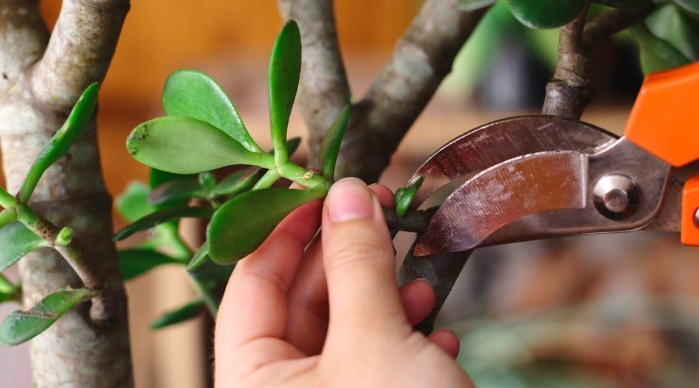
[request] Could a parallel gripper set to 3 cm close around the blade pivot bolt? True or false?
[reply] true
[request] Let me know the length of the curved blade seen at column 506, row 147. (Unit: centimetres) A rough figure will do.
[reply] 6 cm
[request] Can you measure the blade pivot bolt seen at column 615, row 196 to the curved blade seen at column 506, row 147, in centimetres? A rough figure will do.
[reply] 3 cm
